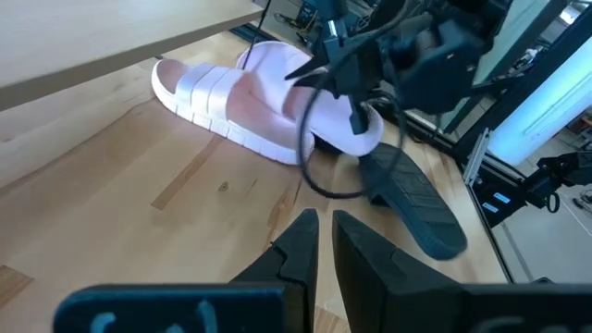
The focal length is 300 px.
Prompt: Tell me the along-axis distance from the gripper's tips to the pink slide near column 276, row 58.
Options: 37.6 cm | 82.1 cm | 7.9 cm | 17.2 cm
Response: 37.6 cm

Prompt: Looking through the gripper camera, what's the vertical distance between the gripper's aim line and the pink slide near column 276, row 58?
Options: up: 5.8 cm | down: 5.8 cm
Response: up: 5.8 cm

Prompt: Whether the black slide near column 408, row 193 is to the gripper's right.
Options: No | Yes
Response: Yes

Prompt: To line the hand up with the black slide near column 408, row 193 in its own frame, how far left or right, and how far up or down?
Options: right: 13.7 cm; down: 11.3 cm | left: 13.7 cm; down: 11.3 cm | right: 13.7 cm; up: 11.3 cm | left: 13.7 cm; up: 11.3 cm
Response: right: 13.7 cm; down: 11.3 cm

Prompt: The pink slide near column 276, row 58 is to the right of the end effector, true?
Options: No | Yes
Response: No

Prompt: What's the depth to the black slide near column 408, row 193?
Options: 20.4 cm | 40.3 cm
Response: 40.3 cm

